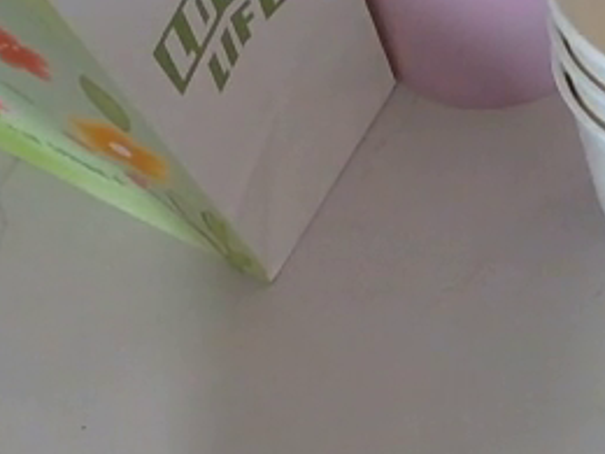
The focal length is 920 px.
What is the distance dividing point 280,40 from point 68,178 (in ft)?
0.484

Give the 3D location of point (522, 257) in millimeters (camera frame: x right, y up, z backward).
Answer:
(82, -10, -361)

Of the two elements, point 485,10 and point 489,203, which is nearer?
point 485,10

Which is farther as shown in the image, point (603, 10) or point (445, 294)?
point (445, 294)

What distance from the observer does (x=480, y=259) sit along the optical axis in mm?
365

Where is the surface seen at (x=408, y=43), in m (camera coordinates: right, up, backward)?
(0.043, 0.076, -0.378)

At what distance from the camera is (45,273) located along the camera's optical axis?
41.9 centimetres

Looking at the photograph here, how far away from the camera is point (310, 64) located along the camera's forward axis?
13.89 inches

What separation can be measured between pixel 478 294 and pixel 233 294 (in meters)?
0.099

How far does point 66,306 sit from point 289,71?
0.151m

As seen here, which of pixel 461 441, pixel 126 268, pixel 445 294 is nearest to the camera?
pixel 461 441

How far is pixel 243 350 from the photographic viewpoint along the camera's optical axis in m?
0.375

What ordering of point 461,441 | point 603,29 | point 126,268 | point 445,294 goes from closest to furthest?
point 603,29 < point 461,441 < point 445,294 < point 126,268

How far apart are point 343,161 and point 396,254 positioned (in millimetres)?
49

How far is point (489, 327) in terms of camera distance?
353mm

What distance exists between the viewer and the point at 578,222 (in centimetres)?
36.2

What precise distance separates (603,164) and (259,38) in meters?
0.123

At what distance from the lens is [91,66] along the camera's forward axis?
0.256 m

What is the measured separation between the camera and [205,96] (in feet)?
1.001

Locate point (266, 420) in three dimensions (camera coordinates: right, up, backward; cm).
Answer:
(-1.5, -7.2, -35.9)

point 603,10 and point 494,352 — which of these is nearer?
point 603,10

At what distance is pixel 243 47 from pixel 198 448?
0.155 metres

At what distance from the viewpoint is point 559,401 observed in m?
0.334
